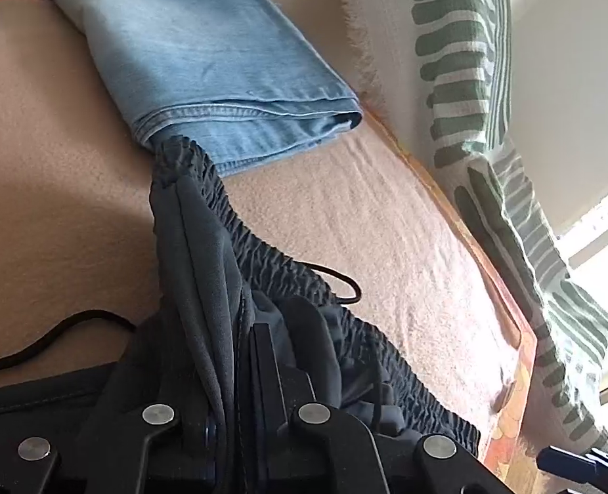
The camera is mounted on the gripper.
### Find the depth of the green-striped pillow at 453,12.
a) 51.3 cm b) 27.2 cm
a

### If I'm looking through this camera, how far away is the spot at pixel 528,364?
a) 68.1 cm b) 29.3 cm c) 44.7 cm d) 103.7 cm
c

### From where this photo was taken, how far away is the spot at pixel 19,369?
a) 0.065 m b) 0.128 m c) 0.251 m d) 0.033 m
b

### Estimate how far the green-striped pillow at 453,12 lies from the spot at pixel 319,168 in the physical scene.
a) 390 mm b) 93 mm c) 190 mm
a

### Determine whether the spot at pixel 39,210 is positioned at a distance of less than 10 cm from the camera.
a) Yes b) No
b

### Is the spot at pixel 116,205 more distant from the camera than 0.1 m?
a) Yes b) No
a

